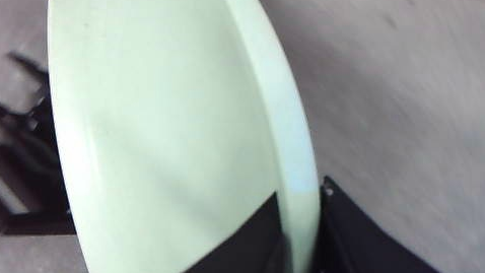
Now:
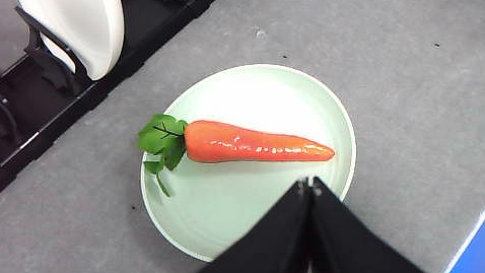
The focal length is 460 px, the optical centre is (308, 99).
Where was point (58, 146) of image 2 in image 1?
hidden
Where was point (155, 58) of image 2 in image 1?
hidden
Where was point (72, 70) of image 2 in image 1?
hidden
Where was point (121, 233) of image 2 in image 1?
hidden
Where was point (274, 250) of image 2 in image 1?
on the gripper
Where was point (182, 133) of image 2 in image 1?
hidden
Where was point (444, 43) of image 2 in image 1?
out of view
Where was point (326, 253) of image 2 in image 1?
on the gripper
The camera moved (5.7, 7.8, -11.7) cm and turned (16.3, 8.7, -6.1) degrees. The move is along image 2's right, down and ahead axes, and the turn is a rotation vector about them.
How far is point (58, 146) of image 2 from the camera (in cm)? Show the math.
Same point in image 1: hidden, so can't triangulate
Depth ~ 48.4 cm
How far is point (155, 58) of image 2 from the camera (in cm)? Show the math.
Same point in image 1: hidden, so can't triangulate
Depth ~ 53.0 cm
